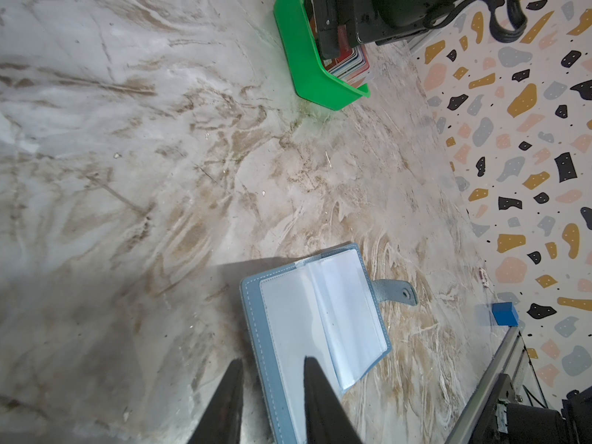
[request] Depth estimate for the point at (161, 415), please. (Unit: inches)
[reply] 4.5 in
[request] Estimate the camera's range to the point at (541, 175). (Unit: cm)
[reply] 59.5 cm
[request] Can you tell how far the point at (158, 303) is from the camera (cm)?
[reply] 12.8 cm
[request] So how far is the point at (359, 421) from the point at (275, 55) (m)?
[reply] 0.336 m
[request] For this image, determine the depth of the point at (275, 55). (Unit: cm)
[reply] 27.4 cm
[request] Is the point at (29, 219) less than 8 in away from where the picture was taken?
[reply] yes
